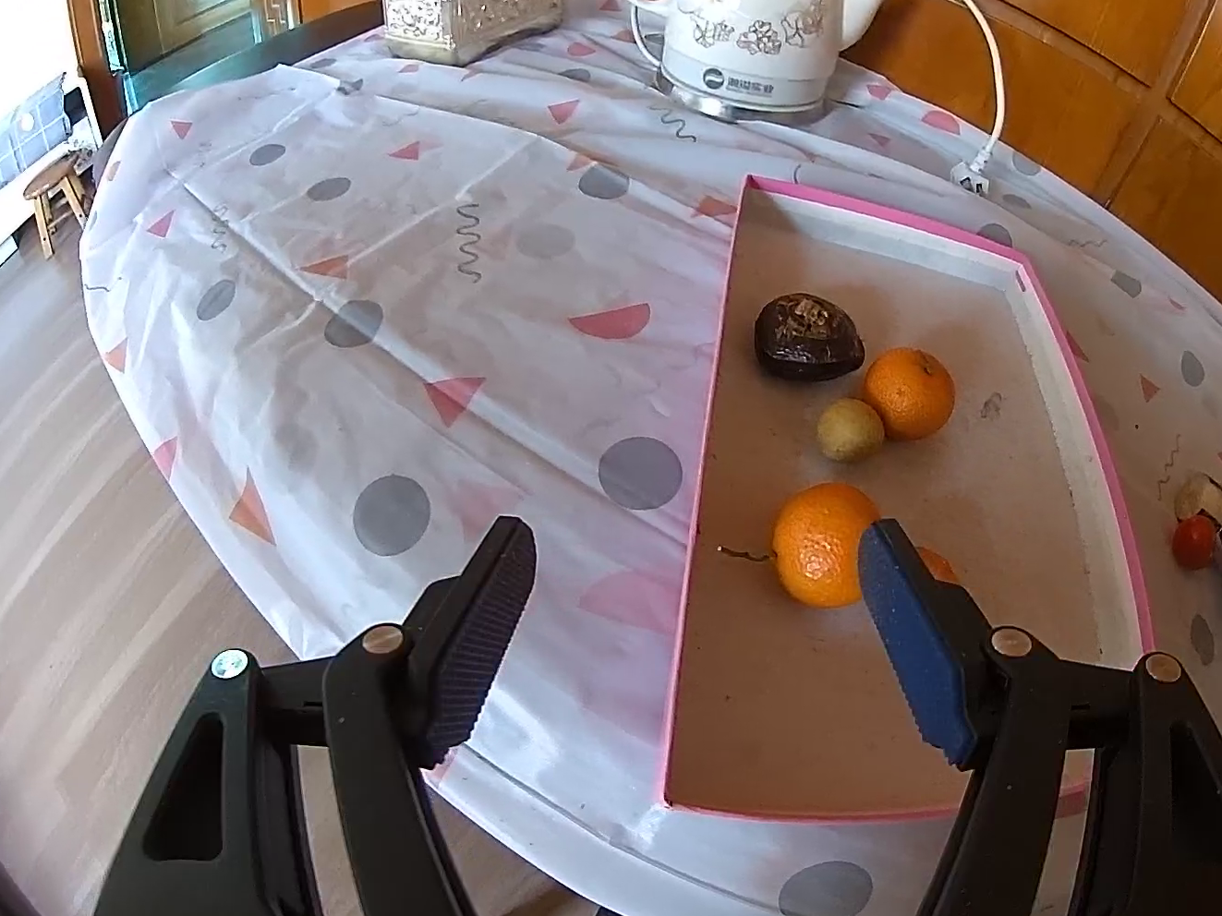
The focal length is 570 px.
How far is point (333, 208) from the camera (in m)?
0.28
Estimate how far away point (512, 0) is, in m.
0.45
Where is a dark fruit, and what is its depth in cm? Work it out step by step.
Position in the image: (806, 336)
Edge pixels: (754, 338), (861, 338)
Size in pixels = 861 − 754 = 107 px
Actual size ≈ 4.6 cm
Distance from the camera = focal length × actual size ÷ size in pixels = 570 × 4.6 ÷ 107 = 24.5 cm
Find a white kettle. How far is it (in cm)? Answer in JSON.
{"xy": [756, 18], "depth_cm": 35.8}
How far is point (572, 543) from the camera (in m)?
0.18
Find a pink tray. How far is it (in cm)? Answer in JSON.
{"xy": [700, 470], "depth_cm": 17.6}
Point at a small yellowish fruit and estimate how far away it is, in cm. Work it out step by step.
Position in the image: (850, 428)
Edge pixels: (819, 447), (877, 413)
Size in pixels = √((877 − 819)² + (447 − 413)²) = 67 px
Actual size ≈ 2.6 cm
Distance from the camera = focal length × actual size ÷ size in pixels = 570 × 2.6 ÷ 67 = 22.1 cm
